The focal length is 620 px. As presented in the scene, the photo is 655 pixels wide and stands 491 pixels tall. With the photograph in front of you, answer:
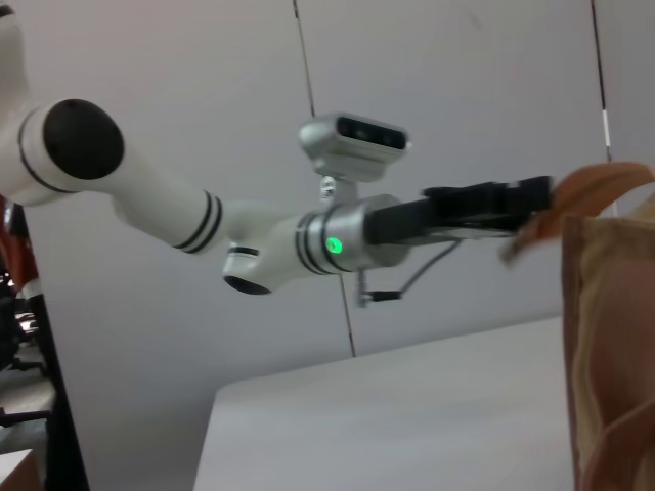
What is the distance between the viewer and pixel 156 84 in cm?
80.4

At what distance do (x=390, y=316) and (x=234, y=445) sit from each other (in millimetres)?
321

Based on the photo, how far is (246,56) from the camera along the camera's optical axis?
0.816 meters

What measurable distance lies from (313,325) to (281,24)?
1.344ft

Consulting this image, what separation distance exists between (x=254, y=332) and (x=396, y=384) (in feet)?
0.749

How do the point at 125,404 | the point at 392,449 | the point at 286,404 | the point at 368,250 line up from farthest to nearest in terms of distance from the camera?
the point at 125,404 → the point at 286,404 → the point at 392,449 → the point at 368,250

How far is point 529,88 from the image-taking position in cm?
87.3

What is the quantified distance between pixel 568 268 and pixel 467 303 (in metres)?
0.603

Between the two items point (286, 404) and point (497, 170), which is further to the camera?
point (497, 170)

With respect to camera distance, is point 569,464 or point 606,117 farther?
point 606,117

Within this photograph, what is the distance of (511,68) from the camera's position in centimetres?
86.6

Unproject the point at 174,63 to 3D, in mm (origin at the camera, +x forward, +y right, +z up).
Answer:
(804, -206, 236)

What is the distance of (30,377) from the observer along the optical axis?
333.8cm

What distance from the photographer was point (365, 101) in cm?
84.4

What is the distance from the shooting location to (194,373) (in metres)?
0.857

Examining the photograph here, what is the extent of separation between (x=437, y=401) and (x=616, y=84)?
51.5 cm

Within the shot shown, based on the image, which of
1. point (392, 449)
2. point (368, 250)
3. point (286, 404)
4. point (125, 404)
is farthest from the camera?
point (125, 404)

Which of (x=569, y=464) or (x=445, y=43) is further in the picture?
(x=445, y=43)

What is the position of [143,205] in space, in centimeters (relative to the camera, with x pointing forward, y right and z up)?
(49.5, -15.2, 3.3)

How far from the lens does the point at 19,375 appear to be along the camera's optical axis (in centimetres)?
341.3

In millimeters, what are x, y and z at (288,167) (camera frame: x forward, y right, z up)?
(840, -63, 108)

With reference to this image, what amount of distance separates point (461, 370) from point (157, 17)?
58.3 cm

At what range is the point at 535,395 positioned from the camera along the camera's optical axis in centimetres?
64.1
